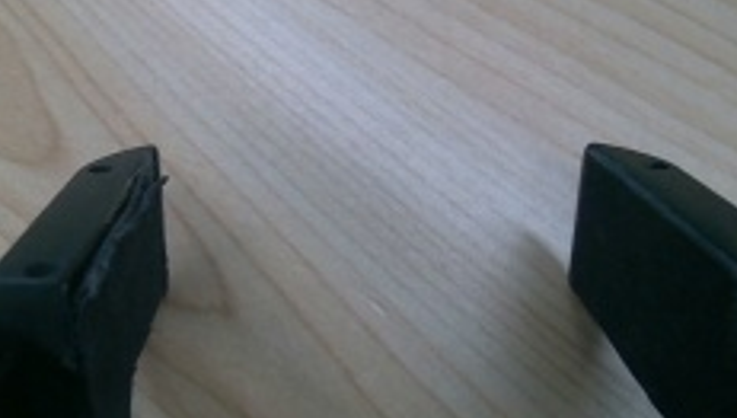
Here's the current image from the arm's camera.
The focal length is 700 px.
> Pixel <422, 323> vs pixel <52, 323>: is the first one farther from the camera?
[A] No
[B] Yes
B
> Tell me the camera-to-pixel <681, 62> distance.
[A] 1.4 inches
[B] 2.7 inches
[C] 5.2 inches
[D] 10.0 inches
C
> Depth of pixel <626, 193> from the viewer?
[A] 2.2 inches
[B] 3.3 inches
B
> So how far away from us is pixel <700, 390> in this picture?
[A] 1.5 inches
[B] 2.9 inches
B
